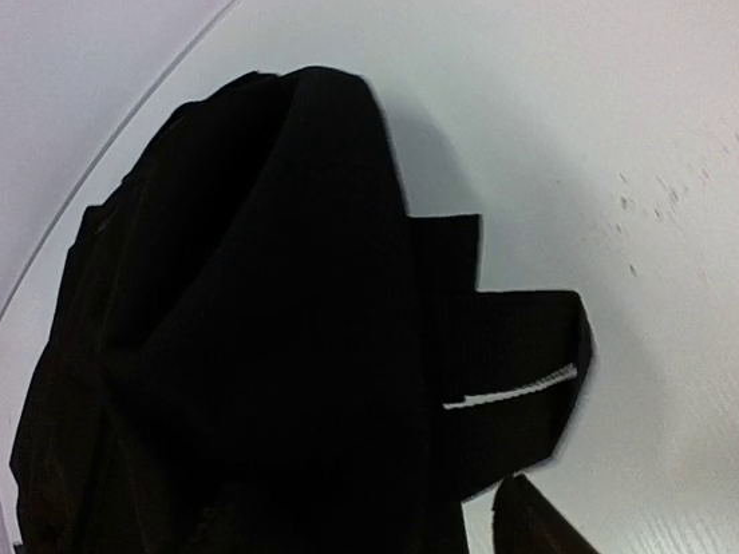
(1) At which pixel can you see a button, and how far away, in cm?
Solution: This image doesn't seem to have a button in it.
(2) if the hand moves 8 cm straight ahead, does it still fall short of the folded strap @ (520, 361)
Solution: yes
